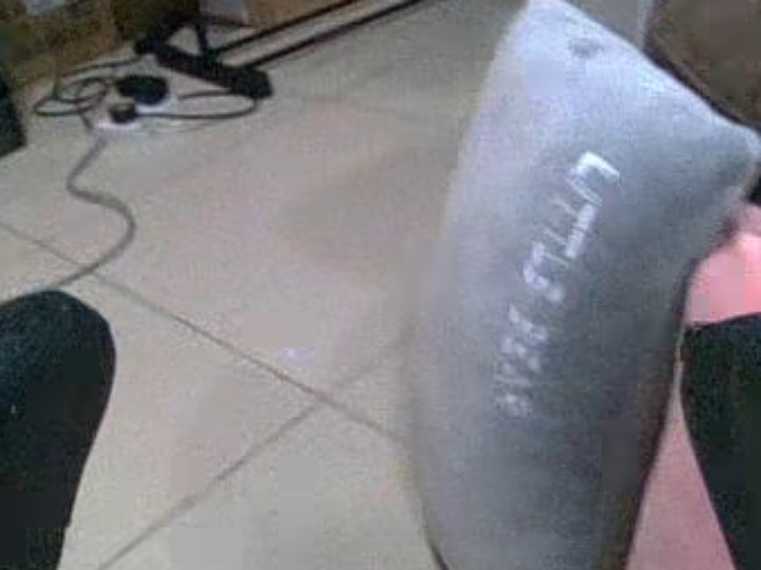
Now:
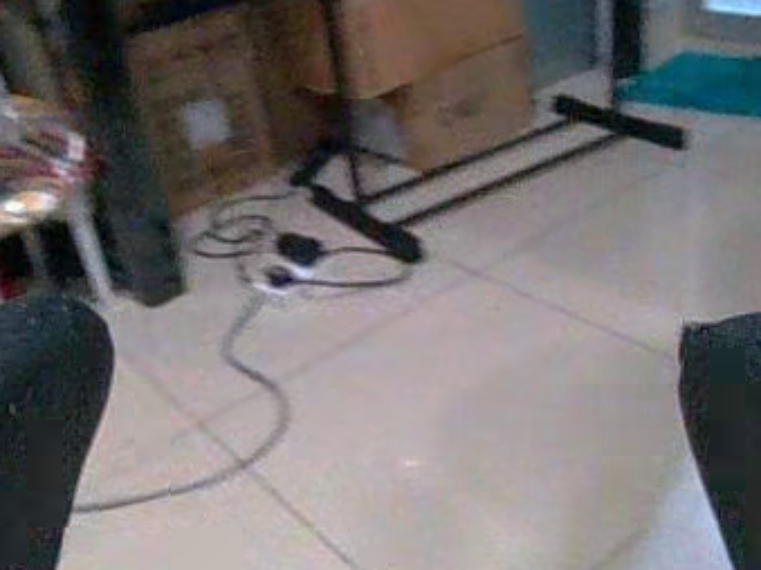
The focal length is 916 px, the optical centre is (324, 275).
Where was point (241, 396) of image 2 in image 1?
[85, 217]
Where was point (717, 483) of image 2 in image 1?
on the gripper
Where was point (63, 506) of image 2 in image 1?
on the gripper
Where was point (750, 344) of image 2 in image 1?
on the gripper
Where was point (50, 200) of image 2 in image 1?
out of view
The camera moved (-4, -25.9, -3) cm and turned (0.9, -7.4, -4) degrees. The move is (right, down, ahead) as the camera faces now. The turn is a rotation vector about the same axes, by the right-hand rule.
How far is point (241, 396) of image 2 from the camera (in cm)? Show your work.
Match in image 1: (85, 217)
Lens distortion: small
Without the rotation = (85, 217) rotated by (-0.9, 7.4, 4) degrees = (212, 221)
Shift in y = 221 − 396 = -175 px
Pixels from centre = 221 − 275 = -54 px
Depth = (focal length × move down − pixels from centre × move ahead) ÷ shift = (916 × (-25.9) − (-54) × (-3)) ÷ (-175) = (-23724.4 − 162) ÷ (-175) = -23886.4 ÷ (-175) = 136.5 cm
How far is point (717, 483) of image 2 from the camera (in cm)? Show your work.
Match in image 1: it moves with the camera, so can't triangulate
Depth by eye ≈ 9.2 cm
